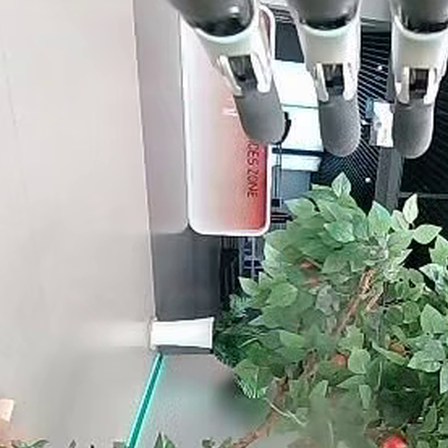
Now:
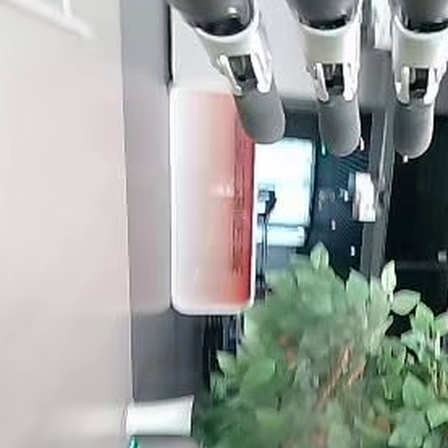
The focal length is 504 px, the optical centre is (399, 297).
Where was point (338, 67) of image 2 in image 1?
on the gripper
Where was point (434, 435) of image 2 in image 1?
out of view
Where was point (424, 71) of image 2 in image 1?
on the gripper
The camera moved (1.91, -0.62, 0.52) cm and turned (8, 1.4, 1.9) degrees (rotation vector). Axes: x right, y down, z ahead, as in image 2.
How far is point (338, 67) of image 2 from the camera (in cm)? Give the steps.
In image 1: it moves with the camera, so can't triangulate
Depth ≈ 17.1 cm
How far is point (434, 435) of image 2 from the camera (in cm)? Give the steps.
In image 1: out of view, so can't triangulate
Depth ≈ 113.2 cm
